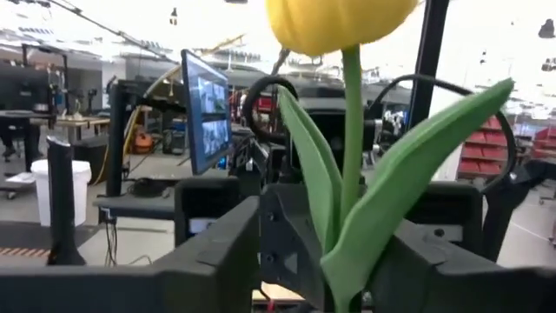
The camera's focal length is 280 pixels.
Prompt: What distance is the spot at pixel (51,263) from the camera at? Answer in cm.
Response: roughly 209 cm

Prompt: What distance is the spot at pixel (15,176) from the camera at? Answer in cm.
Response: roughly 348 cm

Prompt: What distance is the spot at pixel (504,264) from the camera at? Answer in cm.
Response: roughly 286 cm

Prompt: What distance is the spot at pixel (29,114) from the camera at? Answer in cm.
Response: roughly 326 cm

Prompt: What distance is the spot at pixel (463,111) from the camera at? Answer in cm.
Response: roughly 6 cm

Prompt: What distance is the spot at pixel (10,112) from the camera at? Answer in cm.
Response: roughly 314 cm

